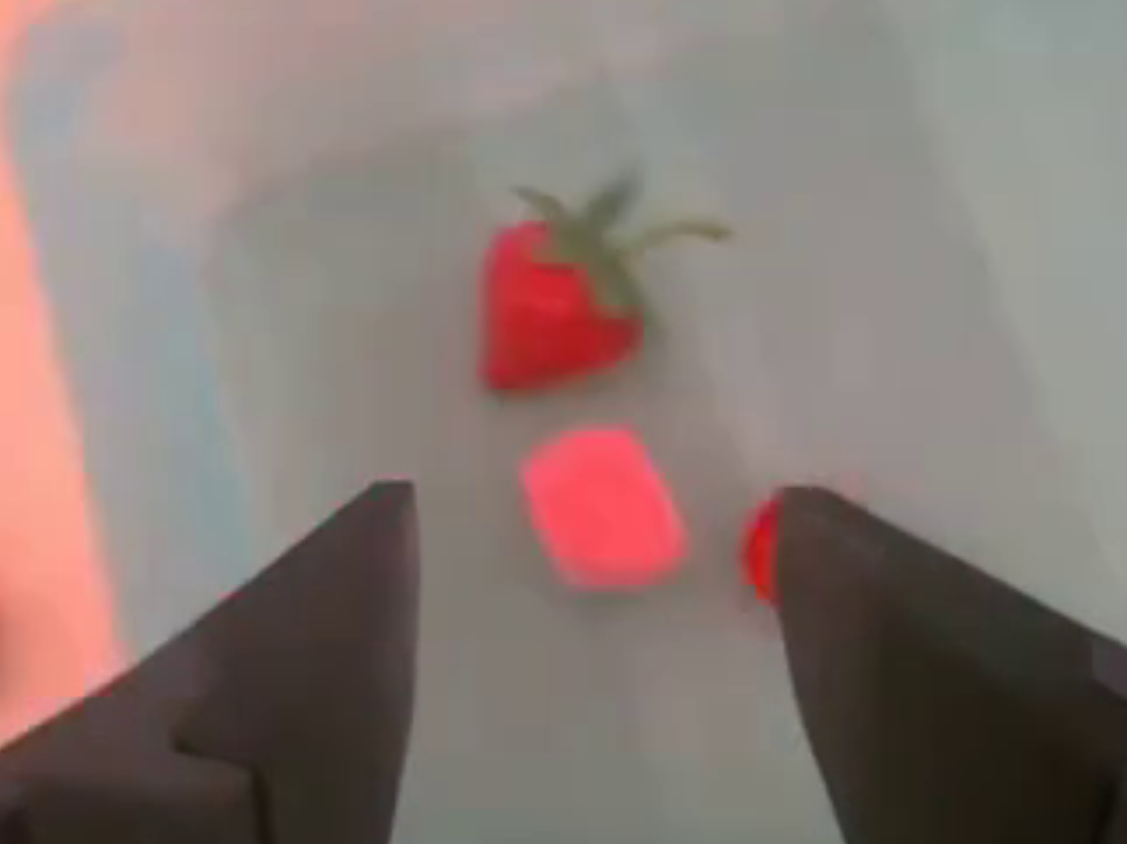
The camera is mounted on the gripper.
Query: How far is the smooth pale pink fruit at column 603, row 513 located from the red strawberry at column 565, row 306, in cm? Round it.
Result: 4
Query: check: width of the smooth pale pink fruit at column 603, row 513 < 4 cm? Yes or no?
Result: yes
